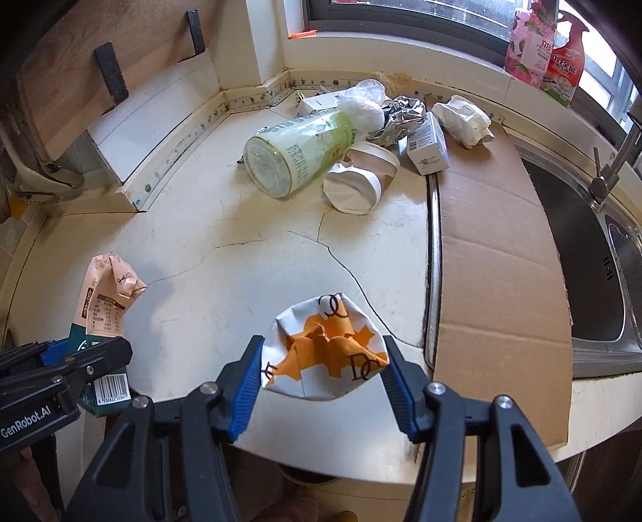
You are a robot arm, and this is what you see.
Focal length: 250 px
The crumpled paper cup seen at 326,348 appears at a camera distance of 10.0 cm.
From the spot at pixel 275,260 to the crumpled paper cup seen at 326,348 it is 11.3 cm.
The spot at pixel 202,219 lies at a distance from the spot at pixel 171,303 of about 9.1 cm.
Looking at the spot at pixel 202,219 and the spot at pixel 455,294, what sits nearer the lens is the spot at pixel 455,294.
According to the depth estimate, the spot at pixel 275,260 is 19.6 cm from the camera.
